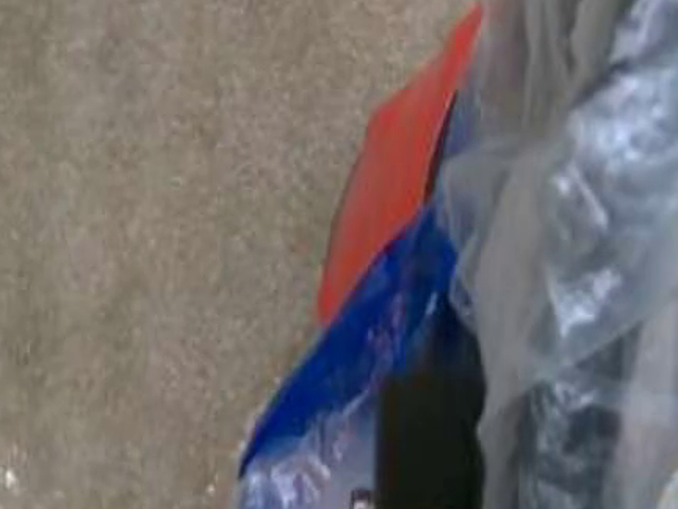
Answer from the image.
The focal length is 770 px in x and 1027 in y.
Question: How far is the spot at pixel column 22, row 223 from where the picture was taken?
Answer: Approx. 15.9 inches.

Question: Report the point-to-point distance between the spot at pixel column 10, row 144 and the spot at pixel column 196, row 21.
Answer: Approx. 4.3 inches.

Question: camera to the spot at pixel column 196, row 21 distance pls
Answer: Approx. 17.3 inches.

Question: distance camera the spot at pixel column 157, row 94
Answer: Approx. 16.9 inches.

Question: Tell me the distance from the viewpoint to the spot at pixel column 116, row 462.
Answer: Approx. 15.6 inches.

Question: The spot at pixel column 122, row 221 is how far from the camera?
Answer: Approx. 16.3 inches.

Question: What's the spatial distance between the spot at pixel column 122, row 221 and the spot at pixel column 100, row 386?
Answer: Approx. 2.6 inches.

